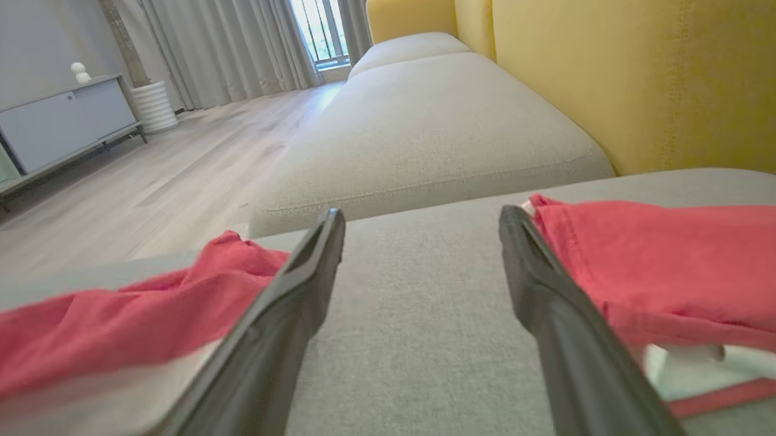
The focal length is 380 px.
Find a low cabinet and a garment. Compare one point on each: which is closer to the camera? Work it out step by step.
Low cabinet: at (20, 134), depth ≈ 183.4 cm
Garment: at (74, 330), depth ≈ 22.6 cm
Comparison: 22.6 < 183.4
Answer: garment
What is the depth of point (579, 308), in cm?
7.4
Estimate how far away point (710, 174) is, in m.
0.396
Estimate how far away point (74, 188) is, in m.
2.046
